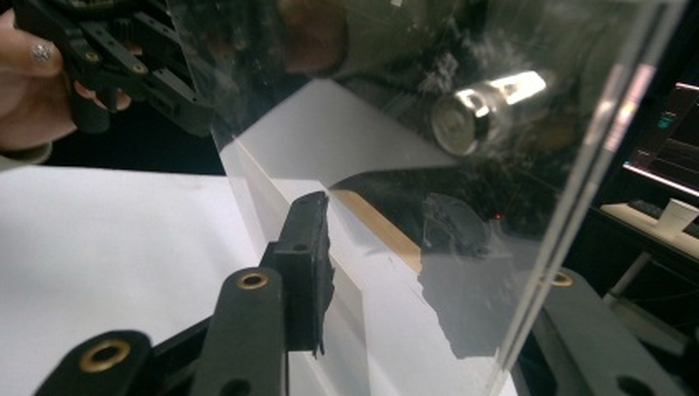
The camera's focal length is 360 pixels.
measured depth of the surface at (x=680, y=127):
122.5 cm
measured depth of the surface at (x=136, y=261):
38.5 cm
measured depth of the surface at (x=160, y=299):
35.3 cm
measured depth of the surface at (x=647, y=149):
130.2 cm
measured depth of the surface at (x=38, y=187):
44.2 cm
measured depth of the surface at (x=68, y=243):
37.7 cm
